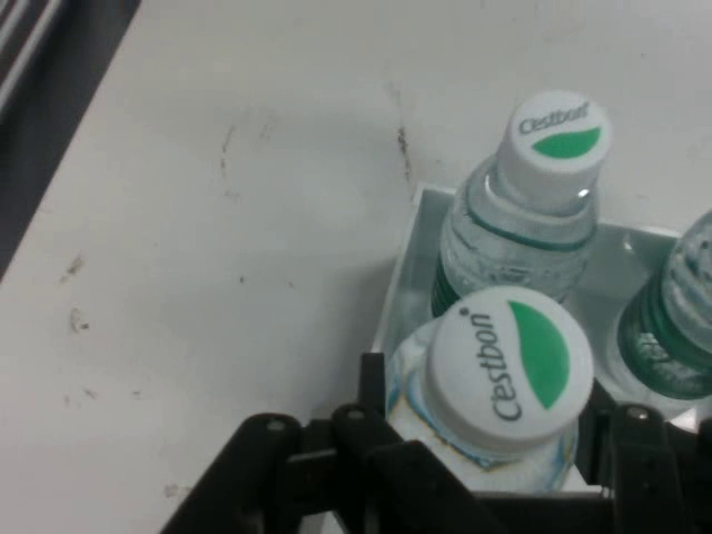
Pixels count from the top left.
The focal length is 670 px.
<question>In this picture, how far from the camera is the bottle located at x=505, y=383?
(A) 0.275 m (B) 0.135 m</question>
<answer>B</answer>
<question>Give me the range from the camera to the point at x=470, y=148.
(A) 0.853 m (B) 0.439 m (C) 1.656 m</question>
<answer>B</answer>
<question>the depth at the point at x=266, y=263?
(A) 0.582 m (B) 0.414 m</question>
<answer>B</answer>
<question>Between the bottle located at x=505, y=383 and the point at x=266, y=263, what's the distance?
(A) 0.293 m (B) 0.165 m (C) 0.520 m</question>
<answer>A</answer>
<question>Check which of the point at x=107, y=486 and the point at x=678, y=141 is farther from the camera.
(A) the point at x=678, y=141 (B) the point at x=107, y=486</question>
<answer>A</answer>
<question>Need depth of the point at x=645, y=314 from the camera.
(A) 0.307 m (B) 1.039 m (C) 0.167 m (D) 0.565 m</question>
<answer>A</answer>
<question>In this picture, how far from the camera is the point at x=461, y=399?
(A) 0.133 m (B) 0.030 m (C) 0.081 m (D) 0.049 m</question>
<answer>A</answer>
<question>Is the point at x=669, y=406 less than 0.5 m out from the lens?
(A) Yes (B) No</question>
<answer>A</answer>
